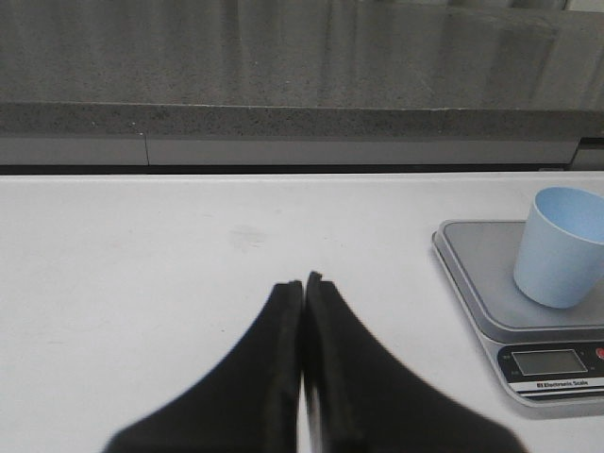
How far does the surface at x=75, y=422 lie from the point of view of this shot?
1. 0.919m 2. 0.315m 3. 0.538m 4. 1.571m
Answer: 2. 0.315m
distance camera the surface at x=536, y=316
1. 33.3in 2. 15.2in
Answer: 2. 15.2in
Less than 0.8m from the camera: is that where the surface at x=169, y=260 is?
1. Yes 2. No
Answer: 1. Yes
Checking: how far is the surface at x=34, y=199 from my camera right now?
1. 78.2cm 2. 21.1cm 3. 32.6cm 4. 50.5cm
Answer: 4. 50.5cm
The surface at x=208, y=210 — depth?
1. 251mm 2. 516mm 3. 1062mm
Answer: 2. 516mm
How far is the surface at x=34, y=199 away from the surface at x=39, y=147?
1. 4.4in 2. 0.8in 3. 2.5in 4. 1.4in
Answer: 3. 2.5in
